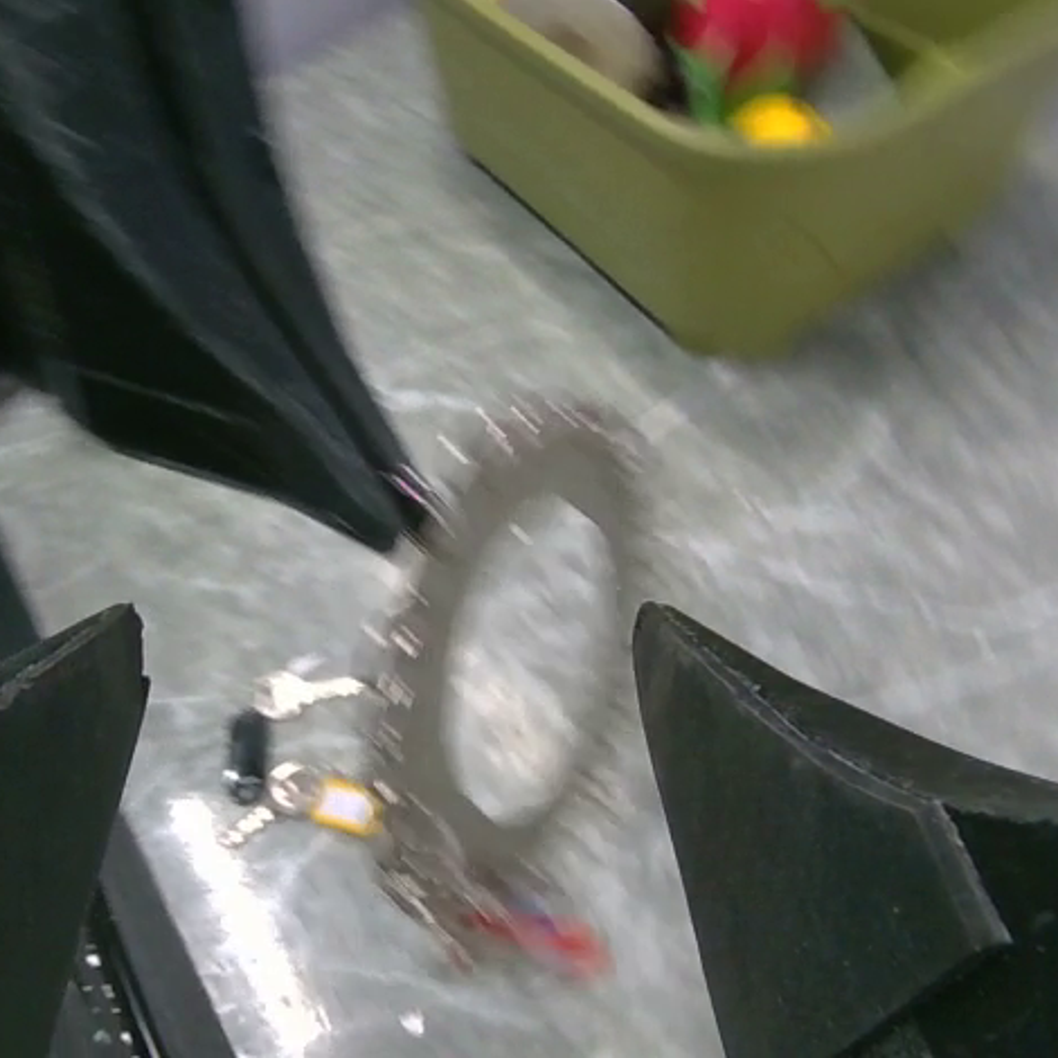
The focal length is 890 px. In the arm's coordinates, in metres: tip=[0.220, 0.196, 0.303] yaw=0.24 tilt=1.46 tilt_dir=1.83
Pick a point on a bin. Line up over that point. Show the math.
Bin: pixel (739, 241)
Where the gripper would land: (529, 917)
Gap right in the image ≈ 0.132 m
Gap up in the image ≈ 0.287 m
Image right, in the arm's axes = (cos(yaw), sin(yaw)) = (cos(0.24), sin(0.24)) = (0.971, 0.238)
Image up, in the arm's axes = (-sin(yaw), cos(yaw)) = (-0.238, 0.971)
Move = gap right * image right + gap up * image up = 0.132 * (0.971, 0.238) + 0.287 * (-0.238, 0.971) = (0.060, 0.310) m
Goal = tip + move = (0.220, 0.196) + (0.060, 0.310) = (0.280, 0.506) m
Distance to move = sqrt(0.060^2 + 0.310^2) = 0.316 m
Lined up before the move (within 0.02 m)? 0.316 >= 0.02, so no
